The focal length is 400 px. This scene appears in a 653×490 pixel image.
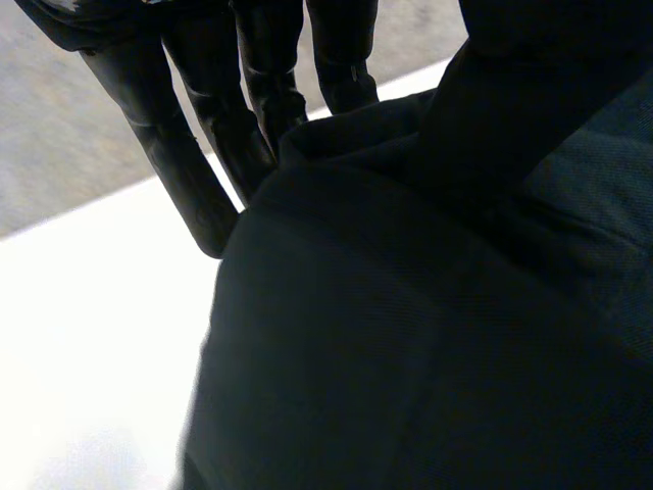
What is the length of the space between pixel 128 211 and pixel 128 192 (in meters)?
0.065

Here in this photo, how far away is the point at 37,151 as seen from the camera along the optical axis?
21.10 inches

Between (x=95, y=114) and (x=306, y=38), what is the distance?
1.009ft

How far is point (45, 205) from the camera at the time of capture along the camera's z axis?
1.869 feet

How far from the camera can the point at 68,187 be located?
0.567 meters

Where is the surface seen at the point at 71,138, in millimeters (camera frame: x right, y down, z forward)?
(-347, -150, 540)

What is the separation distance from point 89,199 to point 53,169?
58 millimetres

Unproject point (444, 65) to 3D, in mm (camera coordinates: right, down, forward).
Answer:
(181, -282, 615)

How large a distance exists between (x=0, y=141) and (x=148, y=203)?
0.215 m

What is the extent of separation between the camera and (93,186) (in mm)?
575

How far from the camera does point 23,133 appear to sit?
20.54 inches

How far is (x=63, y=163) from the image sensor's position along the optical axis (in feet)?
1.809

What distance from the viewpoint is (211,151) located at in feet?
1.946

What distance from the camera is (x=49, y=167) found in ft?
1.801

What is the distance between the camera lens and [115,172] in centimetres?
57.5

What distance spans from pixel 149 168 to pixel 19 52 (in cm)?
19.4

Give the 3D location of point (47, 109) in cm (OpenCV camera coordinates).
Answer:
(-36.5, -18.1, 51.7)
